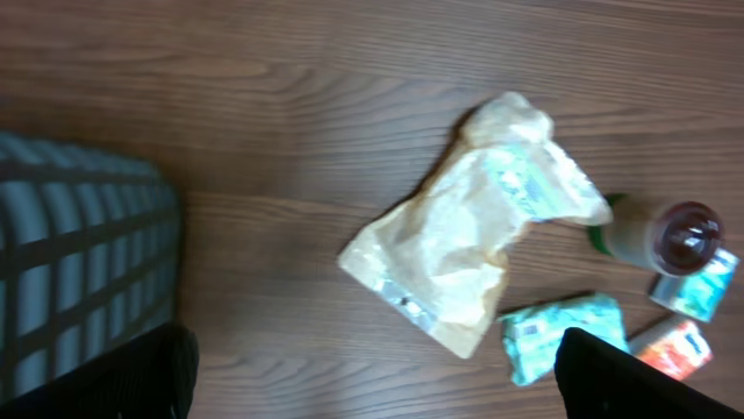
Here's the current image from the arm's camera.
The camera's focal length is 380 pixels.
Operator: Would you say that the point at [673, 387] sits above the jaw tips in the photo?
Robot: no
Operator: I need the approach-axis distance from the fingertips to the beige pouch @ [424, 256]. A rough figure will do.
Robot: 22 centimetres
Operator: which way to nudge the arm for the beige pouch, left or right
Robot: right
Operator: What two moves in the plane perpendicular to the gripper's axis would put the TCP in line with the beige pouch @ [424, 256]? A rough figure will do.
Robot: right by 5 centimetres and down by 12 centimetres
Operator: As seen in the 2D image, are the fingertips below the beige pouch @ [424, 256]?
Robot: yes
